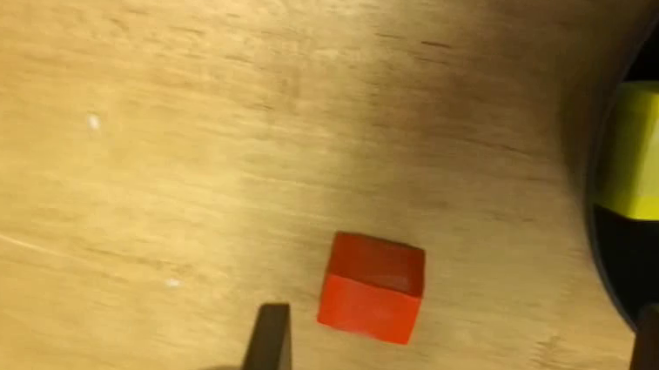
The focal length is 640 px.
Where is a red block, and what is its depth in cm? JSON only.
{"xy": [373, 289], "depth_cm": 25.8}
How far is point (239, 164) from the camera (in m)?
0.272
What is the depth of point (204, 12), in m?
0.249
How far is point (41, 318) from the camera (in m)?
0.306
